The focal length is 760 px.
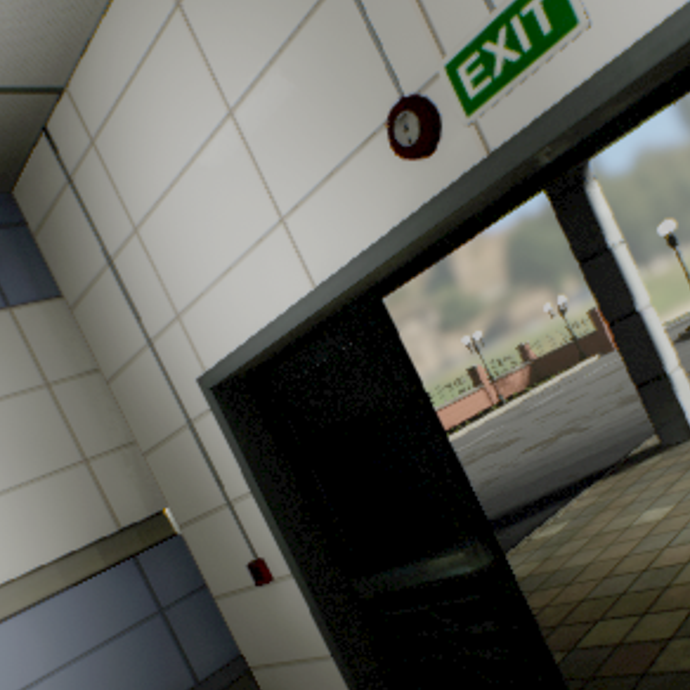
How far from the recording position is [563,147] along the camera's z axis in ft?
8.62

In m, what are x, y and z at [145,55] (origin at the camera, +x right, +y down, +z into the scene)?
(-0.90, -1.26, 3.74)

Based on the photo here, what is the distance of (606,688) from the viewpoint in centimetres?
338

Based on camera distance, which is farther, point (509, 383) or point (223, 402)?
point (509, 383)

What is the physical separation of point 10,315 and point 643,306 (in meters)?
6.57

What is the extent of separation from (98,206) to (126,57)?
0.83m

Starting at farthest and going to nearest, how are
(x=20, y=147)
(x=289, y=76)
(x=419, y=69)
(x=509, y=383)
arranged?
(x=509, y=383) > (x=20, y=147) > (x=289, y=76) > (x=419, y=69)

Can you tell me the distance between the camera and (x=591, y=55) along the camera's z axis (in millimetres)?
2365

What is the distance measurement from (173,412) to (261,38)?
2.03m

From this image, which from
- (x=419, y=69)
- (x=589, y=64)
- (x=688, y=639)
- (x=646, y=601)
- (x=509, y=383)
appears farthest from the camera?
(x=509, y=383)

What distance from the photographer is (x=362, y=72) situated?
116 inches

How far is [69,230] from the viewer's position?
15.0 ft

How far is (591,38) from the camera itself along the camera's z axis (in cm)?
236

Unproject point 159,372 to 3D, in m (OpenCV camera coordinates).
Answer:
(-1.05, 0.19, 4.33)

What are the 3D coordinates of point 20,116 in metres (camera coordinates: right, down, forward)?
(-1.69, -1.13, 4.24)

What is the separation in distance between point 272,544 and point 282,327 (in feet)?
4.19

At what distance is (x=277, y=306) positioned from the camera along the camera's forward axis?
3.53m

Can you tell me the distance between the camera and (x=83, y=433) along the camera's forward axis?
453 cm

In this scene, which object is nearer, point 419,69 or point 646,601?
point 419,69

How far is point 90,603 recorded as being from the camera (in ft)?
13.5

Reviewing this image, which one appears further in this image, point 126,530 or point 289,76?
point 126,530

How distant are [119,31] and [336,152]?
55.9 inches

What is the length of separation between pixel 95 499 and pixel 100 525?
0.16 m
